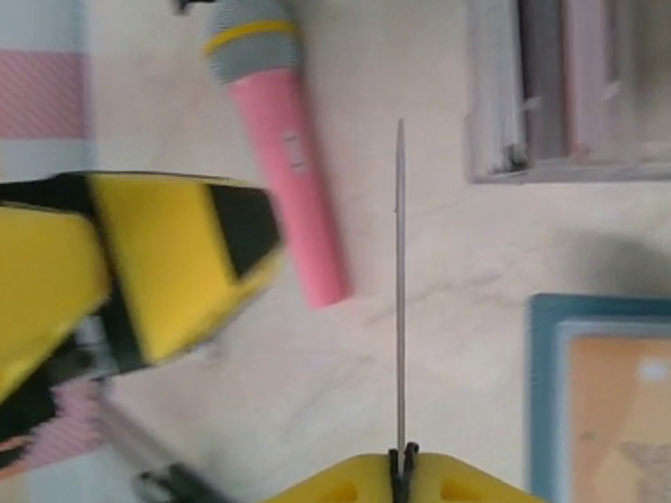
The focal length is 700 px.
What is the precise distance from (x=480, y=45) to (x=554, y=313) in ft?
0.31

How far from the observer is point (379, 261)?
1.205 ft

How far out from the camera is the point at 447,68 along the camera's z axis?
0.31m

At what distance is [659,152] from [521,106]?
2.37 inches

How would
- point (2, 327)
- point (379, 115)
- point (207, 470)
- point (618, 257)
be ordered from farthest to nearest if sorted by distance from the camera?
point (207, 470) > point (379, 115) > point (618, 257) > point (2, 327)

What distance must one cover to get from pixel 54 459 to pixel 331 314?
0.51 meters

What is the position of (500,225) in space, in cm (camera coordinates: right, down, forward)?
(7.1, -1.1, 29.8)

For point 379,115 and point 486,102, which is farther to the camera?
point 379,115

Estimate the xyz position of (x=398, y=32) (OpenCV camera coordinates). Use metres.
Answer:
(0.031, -0.106, 0.334)

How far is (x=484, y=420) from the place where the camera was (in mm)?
321

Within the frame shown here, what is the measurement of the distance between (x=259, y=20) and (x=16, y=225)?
27.8 cm

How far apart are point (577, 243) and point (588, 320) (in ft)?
0.17

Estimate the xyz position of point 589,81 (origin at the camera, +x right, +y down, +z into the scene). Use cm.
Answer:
(7.0, -4.7, 18.7)

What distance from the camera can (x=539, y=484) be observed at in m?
0.24

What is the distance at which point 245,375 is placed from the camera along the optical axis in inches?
19.88

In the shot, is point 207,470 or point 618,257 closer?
point 618,257

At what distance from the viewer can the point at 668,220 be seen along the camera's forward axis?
23.7 centimetres

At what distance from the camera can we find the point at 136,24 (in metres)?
0.58

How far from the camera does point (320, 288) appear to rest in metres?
0.38

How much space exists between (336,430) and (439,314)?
0.406ft

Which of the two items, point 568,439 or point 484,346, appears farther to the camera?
point 484,346

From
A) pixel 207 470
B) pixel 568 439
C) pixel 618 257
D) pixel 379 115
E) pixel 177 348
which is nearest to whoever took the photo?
pixel 177 348

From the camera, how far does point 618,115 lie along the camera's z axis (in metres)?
0.19
